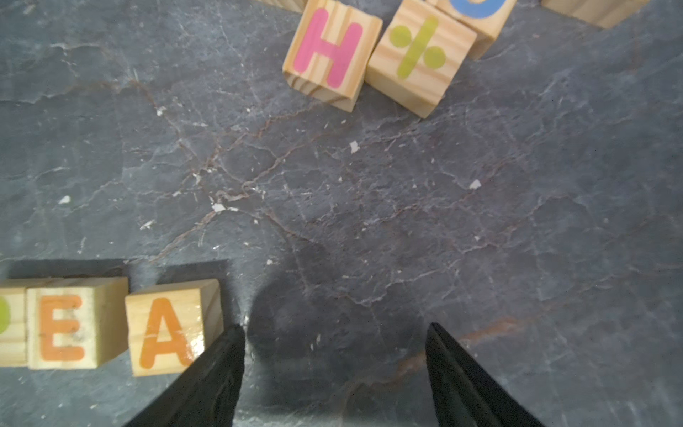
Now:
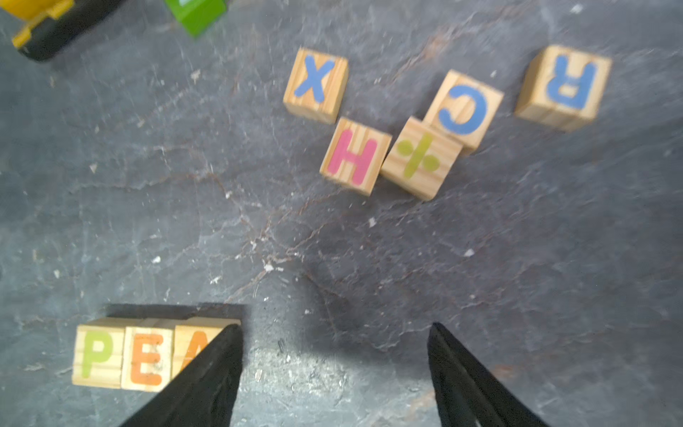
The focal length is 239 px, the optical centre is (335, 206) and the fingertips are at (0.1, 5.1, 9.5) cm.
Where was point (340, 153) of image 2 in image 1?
[311, 42]
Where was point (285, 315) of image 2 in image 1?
[241, 267]
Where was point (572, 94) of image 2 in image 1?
out of view
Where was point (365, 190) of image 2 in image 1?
[346, 95]
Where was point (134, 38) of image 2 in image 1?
out of view
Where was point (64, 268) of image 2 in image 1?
out of view
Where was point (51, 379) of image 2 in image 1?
out of view
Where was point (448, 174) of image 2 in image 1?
[453, 82]
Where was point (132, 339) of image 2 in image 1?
[38, 303]
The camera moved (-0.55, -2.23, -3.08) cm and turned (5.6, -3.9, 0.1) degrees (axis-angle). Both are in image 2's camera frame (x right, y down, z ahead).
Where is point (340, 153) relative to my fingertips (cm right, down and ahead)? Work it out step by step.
Match in image 1: (311, 42)
Lens distortion: small
Corrected for the turn = (311, 42) rotated by (-5.6, 3.9, -0.1) degrees = (328, 75)
Shift in y = 75 − 153 = -78 px
Pixels from centre = 75 − 206 = -131 px
Depth = (focal length × move down − pixels from centre × move ahead) / shift = (239 × (-2.23) − (-131) × (-3.08)) / (-78) = (-532.97 − 403.48) / (-78) = -936.45 / (-78) = 12.0 cm
Right of the camera ≈ 0.2 cm
Down from the camera ≈ -2.5 cm
Offset = (right, down, depth) − fingertips = (0.2, -2.5, 12.0) − (0.1, 5.1, 9.5) = (0.1, -7.6, 2.5) cm
Between the fingers? no
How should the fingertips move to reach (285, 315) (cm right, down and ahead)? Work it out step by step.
Match in image 1: (241, 267)
Lens distortion: small
Corrected for the turn = (241, 267) rotated by (-5.6, 3.9, -0.1) degrees = (257, 291)
Shift in x = 257 − 285 = -28 px
Pixels from centre = 257 − 335 = -78 px
Depth = (focal length × move right − pixels from centre × move ahead) / shift = (239 × (-0.55) − (-78) × (-3.08)) / (-28) = (-131.45 − 240.24) / (-28) = -371.69 / (-28) = 13.3 cm
Right of the camera ≈ -2.8 cm
Down from the camera ≈ 5.6 cm
Offset = (right, down, depth) − fingertips = (-2.8, 5.6, 13.3) − (0.1, 5.1, 9.5) = (-2.9, 0.5, 3.8) cm
Between the fingers? no
